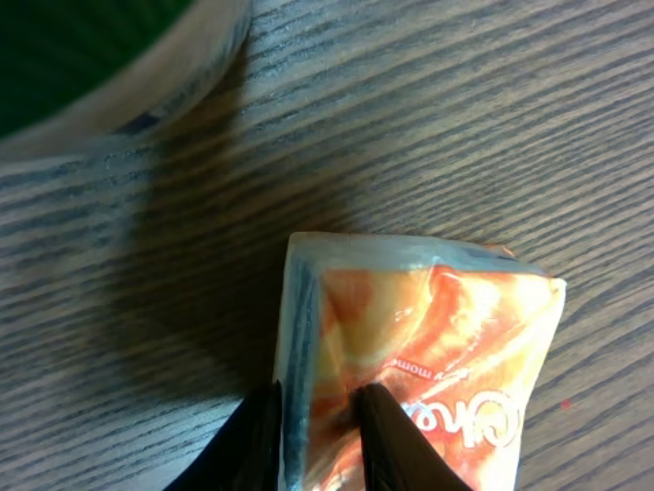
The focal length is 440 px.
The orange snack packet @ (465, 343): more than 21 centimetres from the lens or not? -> No
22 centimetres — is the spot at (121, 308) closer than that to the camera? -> Yes
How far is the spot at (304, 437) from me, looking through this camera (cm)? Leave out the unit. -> 8.1
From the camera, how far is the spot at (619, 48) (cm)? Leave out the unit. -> 10.4
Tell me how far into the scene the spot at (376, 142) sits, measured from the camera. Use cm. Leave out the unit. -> 9.5
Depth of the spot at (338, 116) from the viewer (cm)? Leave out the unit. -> 9.2
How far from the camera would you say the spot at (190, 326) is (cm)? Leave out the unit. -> 9.5
